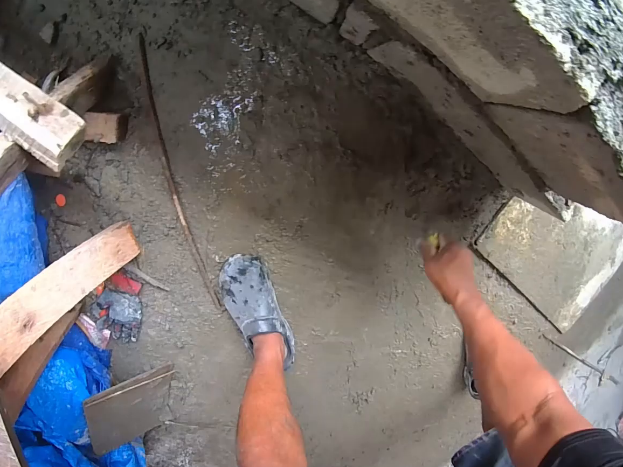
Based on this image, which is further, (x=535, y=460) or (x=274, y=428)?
(x=274, y=428)

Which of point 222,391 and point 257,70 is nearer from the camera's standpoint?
point 257,70

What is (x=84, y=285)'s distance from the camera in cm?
49.2

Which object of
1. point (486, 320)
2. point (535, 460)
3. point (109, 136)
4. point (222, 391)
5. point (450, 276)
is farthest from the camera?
point (222, 391)

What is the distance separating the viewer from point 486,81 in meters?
0.261

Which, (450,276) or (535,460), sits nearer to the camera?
(535,460)

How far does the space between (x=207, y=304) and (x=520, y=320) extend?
887mm

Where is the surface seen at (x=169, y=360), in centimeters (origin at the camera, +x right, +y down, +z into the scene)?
(-38.7, 33.1, 78.3)

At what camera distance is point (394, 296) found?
0.754m

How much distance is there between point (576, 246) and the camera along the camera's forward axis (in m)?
0.738

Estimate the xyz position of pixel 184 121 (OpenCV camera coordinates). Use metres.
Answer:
(-0.242, -0.209, 0.566)

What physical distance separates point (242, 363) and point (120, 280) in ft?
1.221

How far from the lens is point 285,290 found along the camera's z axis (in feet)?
2.349

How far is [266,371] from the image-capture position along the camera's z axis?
1.922 feet

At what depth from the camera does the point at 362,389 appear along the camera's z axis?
0.889m

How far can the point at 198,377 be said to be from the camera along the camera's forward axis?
82.0 centimetres

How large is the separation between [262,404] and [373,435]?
0.740 meters

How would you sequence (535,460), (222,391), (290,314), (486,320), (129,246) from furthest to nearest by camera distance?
(222,391), (290,314), (129,246), (486,320), (535,460)

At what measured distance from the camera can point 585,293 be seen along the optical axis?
2.734 feet

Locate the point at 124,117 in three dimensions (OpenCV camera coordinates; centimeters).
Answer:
(-37.1, -22.7, 54.8)

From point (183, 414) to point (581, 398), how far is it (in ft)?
6.072

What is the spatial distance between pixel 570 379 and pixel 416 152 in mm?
1373

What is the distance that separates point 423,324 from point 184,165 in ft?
2.241
